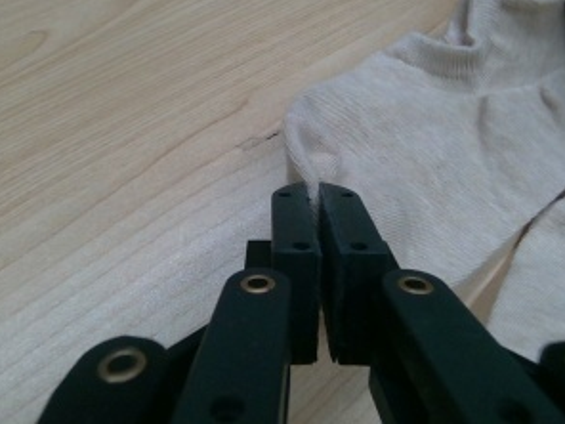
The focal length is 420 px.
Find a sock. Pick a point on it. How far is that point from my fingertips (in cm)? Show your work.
Where the fingertips would meet: pixel (306, 222), depth ≈ 11.4 cm
Sock: pixel (451, 130), depth ≈ 15.4 cm
Ahead = object depth − fingertip depth = 15.4 − 11.4 = 4.0 cm
Right of the fingertips ≈ 5.7 cm
Down from the fingertips ≈ -3.1 cm
Total distance = √(ahead² + right² + down²) = √(4.0² + 5.7² + (-3.1)²) = 7.6 cm
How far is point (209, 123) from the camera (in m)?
0.169
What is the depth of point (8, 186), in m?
0.151
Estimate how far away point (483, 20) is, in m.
0.162
